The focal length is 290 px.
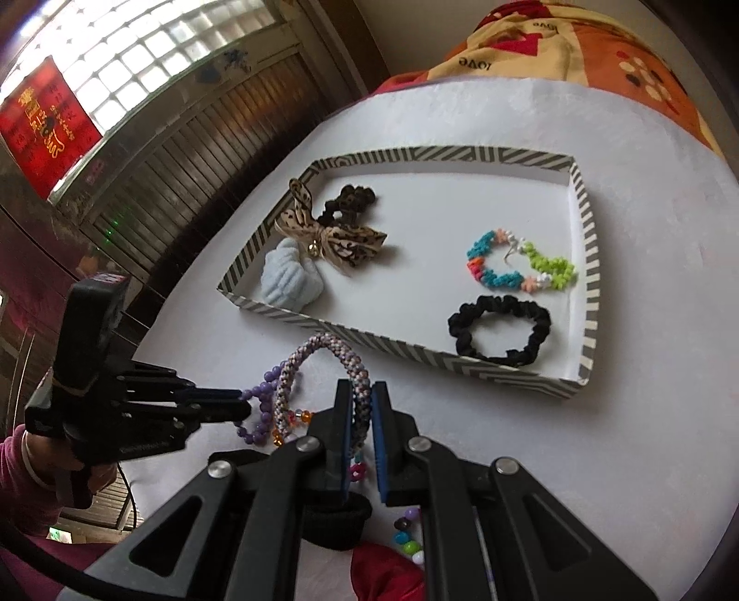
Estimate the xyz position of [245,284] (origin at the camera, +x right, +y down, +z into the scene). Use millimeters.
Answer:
(-126, -35, 302)

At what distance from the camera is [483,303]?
0.179 meters

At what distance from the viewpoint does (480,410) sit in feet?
0.520

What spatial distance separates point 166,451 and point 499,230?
289 millimetres

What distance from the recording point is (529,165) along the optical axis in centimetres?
21.9

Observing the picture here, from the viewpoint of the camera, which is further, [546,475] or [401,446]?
[546,475]

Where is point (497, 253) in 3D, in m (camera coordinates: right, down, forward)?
(0.114, -0.051, 0.207)

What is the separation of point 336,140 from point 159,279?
0.435 meters

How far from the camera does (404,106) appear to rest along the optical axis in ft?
1.128

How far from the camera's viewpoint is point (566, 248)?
182mm

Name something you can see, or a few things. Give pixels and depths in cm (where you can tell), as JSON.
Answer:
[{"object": "woven bracelet", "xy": [324, 356]}, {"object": "striped matt cardboard tray", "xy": [587, 278], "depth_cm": 14.5}]

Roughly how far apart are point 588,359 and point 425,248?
16.4 cm

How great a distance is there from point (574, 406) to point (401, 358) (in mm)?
127

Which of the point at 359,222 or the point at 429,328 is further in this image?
the point at 359,222

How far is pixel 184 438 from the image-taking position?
5.59 inches

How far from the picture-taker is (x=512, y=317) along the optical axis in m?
0.176

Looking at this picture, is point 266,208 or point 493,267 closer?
point 493,267

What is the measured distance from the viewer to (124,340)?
1.445ft
